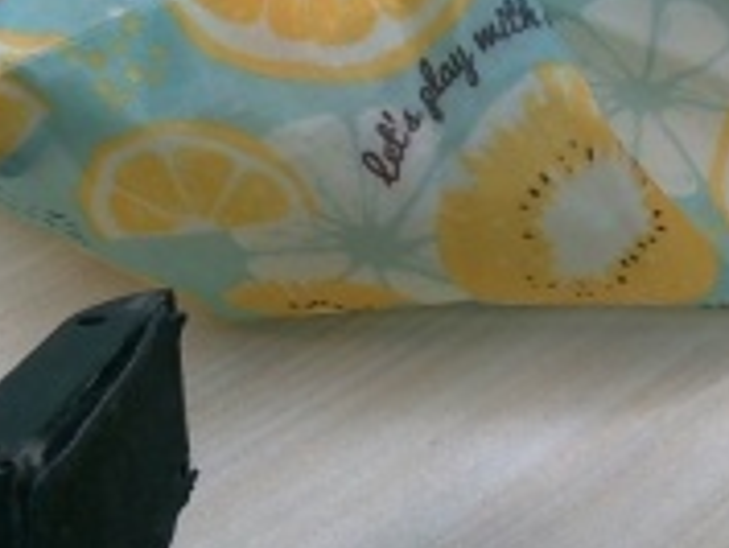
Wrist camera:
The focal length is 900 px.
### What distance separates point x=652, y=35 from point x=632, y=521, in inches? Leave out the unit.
3.1

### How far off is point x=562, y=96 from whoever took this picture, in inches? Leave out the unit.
5.0

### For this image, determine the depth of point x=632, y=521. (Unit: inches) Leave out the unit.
5.5

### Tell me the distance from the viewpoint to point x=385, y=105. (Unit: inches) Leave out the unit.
5.1

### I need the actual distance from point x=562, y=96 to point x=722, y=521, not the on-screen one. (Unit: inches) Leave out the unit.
2.8

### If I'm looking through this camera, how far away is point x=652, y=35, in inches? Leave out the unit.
5.6

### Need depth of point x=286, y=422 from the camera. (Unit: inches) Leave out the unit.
6.0

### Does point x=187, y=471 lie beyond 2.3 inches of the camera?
Yep.

